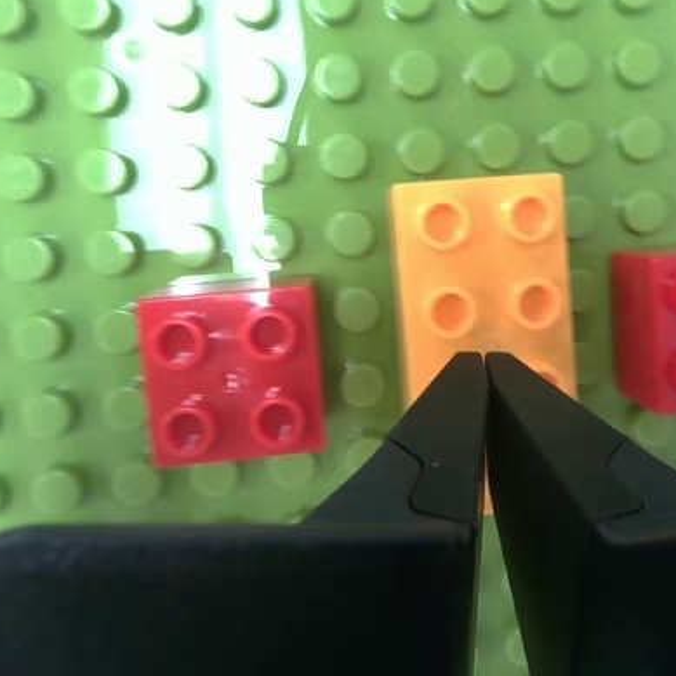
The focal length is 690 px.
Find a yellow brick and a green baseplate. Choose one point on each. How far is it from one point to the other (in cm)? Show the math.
Yellow brick: pixel (478, 268), depth ≈ 13.1 cm
Green baseplate: pixel (37, 103), depth ≈ 14.3 cm
Gap in the image plane ≈ 9.8 cm
Depth gap = 14.3 - 13.1 = 1.2 cm
Distance = √(gap in the image plane² + depth gap²) = √(9.8² + 1.2²) = 9.9 cm
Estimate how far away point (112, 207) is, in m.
0.146
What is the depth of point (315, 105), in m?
0.148
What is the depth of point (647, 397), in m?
0.150
